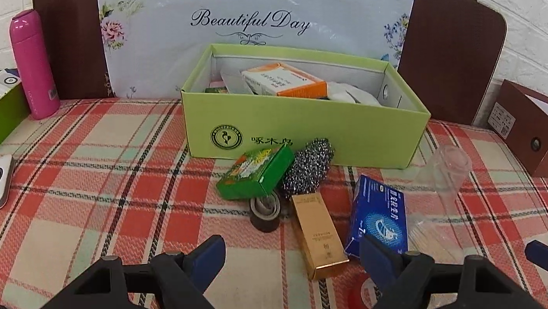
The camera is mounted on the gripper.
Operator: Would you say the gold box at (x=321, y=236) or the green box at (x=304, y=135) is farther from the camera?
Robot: The green box
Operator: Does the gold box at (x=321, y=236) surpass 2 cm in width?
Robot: Yes
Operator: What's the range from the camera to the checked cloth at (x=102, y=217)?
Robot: 24.8 cm
